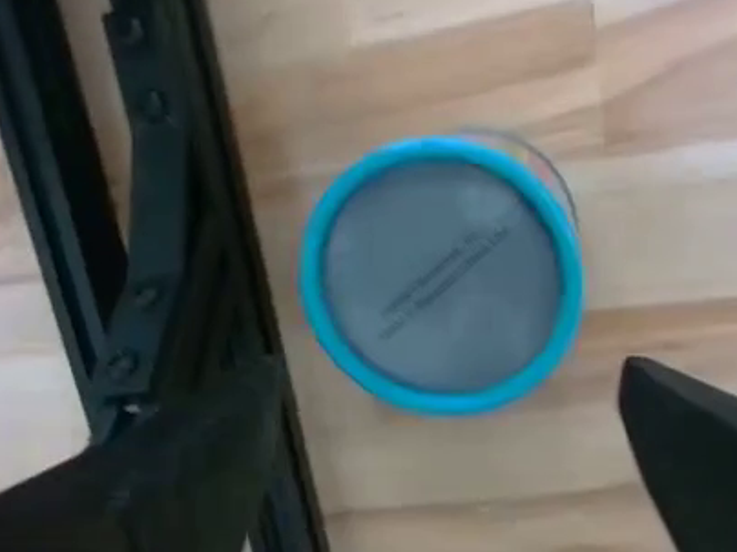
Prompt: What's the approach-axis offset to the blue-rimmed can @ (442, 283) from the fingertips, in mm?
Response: about 29 millimeters

